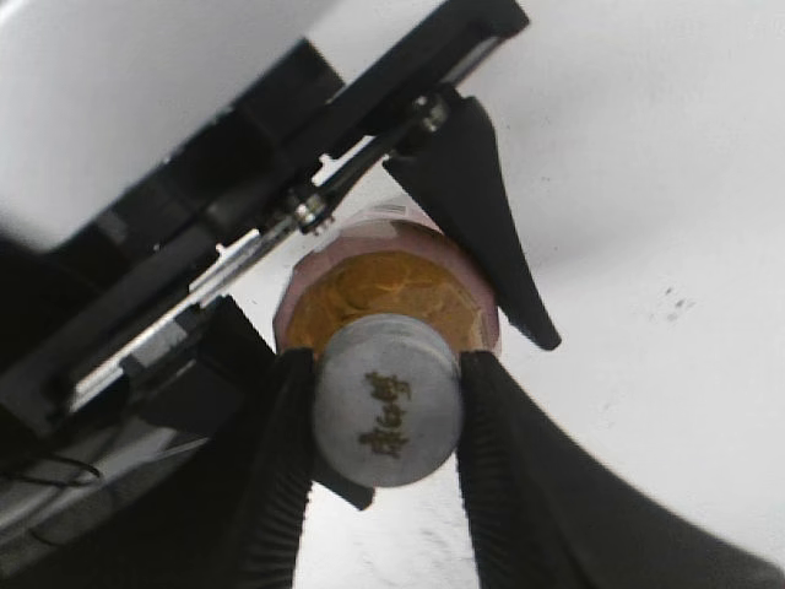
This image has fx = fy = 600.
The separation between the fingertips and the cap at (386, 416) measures 15mm.
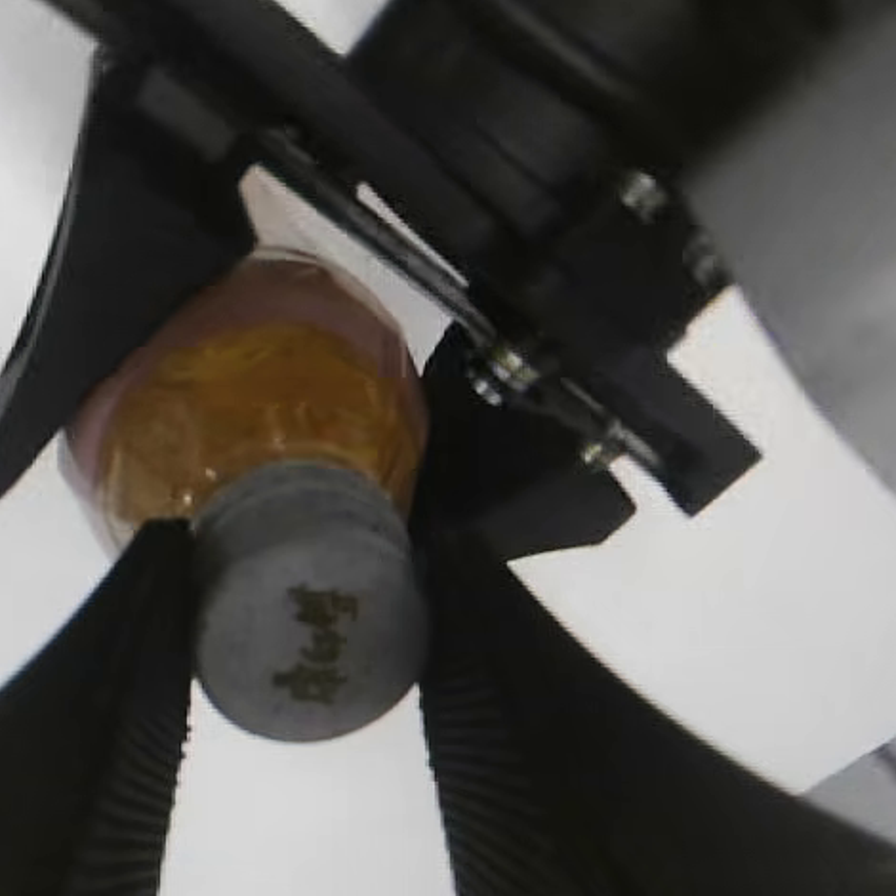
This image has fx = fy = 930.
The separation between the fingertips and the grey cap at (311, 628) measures 18mm.
